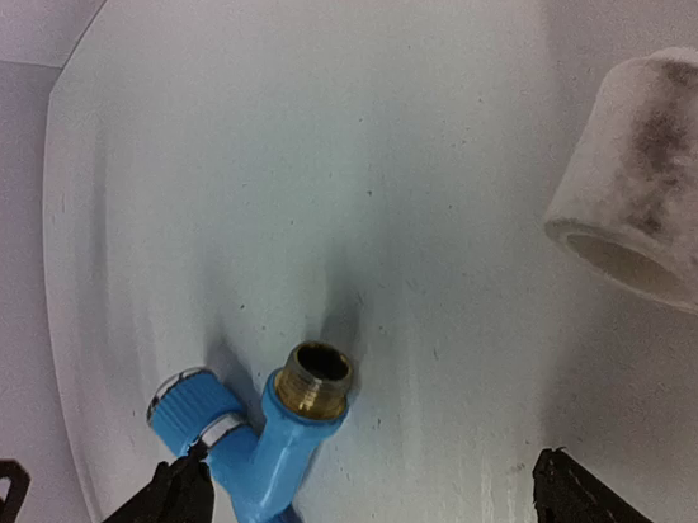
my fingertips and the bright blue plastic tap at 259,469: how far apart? Approximately 6.8 cm
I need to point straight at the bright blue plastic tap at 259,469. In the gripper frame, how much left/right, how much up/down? Left: 4.2 cm and down: 4.2 cm
